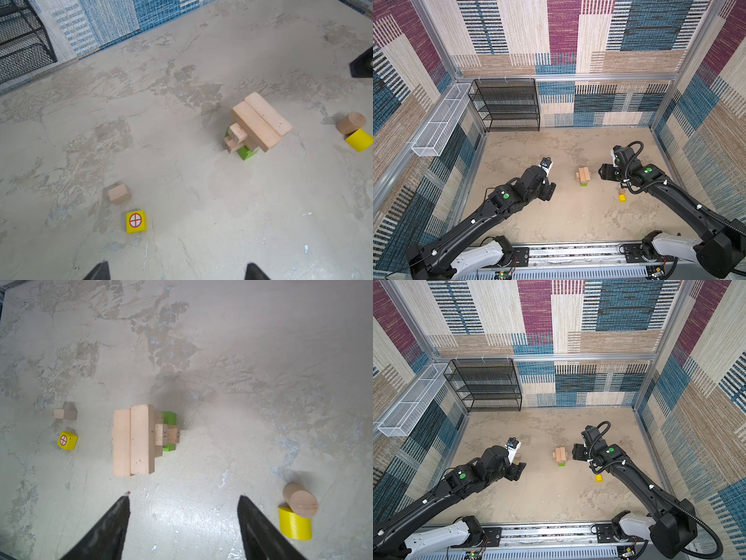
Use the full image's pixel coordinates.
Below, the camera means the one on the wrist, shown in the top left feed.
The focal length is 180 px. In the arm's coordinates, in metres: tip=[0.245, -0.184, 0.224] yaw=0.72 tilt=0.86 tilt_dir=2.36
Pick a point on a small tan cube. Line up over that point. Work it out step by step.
Small tan cube: at (119, 194)
Where the gripper would land: (186, 239)
Gap right in the image ≈ -0.109 m
Gap up in the image ≈ 0.067 m
Image right, in the arm's axes = (cos(yaw), sin(yaw)) = (cos(0.72), sin(0.72)) = (0.752, 0.659)
Image up, in the arm's axes = (-sin(yaw), cos(yaw)) = (-0.659, 0.752)
Move = gap right · image right + gap up · image up = -0.109 · (0.752, 0.659) + 0.067 · (-0.659, 0.752) = (-0.126, -0.021) m
New position = tip + move = (0.245, -0.184) + (-0.126, -0.021) = (0.119, -0.205) m
Distance to move = √((-0.126)² + (-0.021)²) = 0.128 m
Already lined up (within 0.02 m)? 0.128 ≥ 0.02, so no
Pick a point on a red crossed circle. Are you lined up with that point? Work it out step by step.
Red crossed circle: at (135, 222)
Where the gripper would land: (186, 239)
Gap right in the image ≈ -0.080 m
Gap up in the image ≈ 0.027 m
Image right, in the arm's axes = (cos(yaw), sin(yaw)) = (cos(0.72), sin(0.72)) = (0.752, 0.659)
Image up, in the arm's axes = (-sin(yaw), cos(yaw)) = (-0.659, 0.752)
Move = gap right · image right + gap up · image up = -0.080 · (0.752, 0.659) + 0.027 · (-0.659, 0.752) = (-0.078, -0.032) m
New position = tip + move = (0.245, -0.184) + (-0.078, -0.032) = (0.167, -0.216) m
Distance to move = √((-0.078)² + (-0.032)²) = 0.084 m
Lined up (within 0.02 m)? 0.084 ≥ 0.02, so no
